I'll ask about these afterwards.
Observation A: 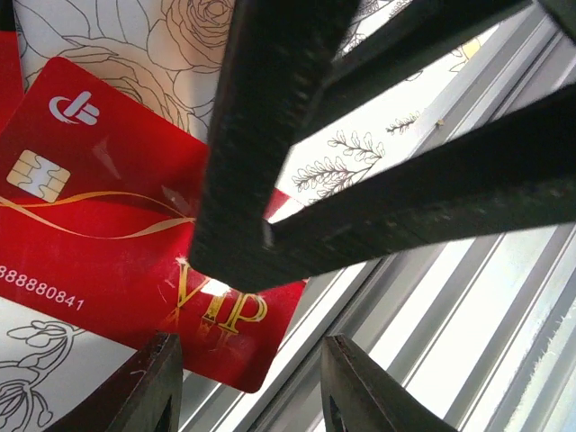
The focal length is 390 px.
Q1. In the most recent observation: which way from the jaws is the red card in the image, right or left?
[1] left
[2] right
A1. 1

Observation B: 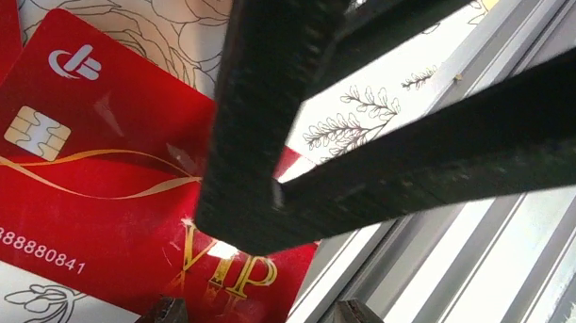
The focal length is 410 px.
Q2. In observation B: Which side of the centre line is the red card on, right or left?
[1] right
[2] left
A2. 2

